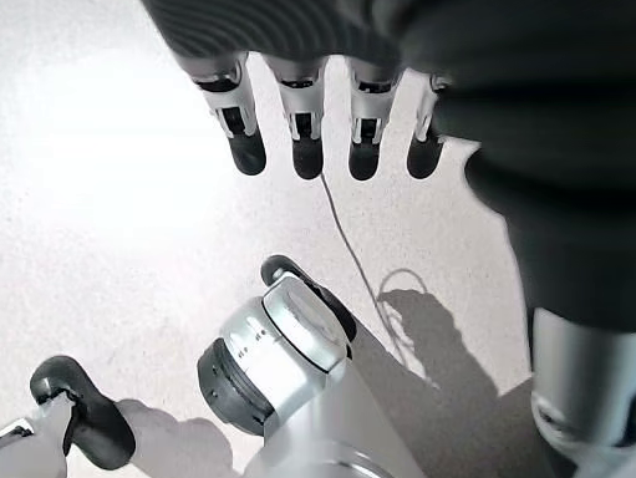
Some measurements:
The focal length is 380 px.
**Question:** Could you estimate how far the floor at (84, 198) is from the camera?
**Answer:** 63.7 cm.

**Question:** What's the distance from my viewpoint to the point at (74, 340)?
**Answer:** 62.1 cm.

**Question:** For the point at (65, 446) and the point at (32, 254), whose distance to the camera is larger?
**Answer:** The point at (32, 254).

